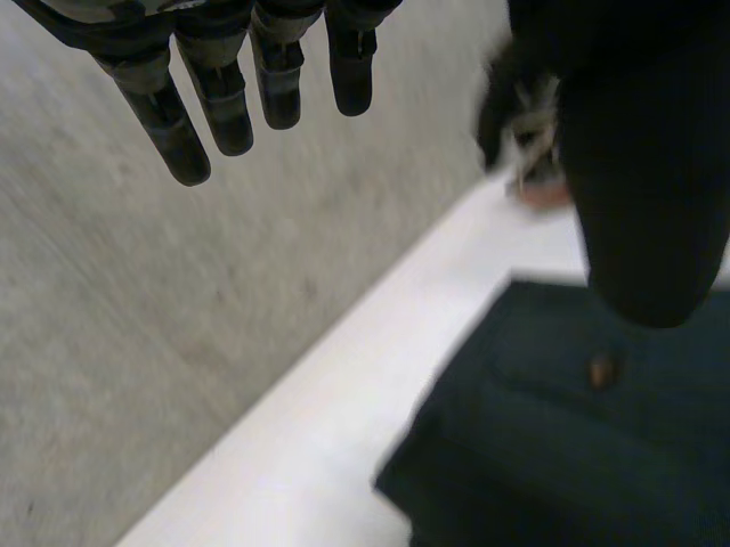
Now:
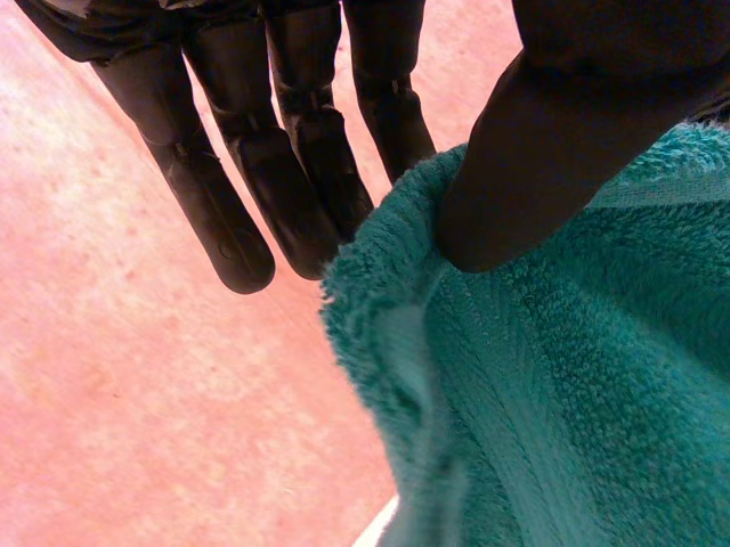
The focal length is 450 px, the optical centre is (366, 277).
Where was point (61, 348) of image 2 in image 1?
out of view
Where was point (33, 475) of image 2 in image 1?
out of view
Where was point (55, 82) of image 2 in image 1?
out of view
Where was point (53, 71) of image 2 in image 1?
out of view
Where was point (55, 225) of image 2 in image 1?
out of view
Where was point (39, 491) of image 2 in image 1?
out of view
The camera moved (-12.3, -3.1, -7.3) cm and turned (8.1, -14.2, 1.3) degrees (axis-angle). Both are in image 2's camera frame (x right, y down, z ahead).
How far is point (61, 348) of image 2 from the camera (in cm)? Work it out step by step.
Same point in image 1: out of view, so can't triangulate
Depth by eye ≈ 56.6 cm
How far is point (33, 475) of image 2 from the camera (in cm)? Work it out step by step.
Same point in image 1: out of view, so can't triangulate
Depth by eye ≈ 53.3 cm
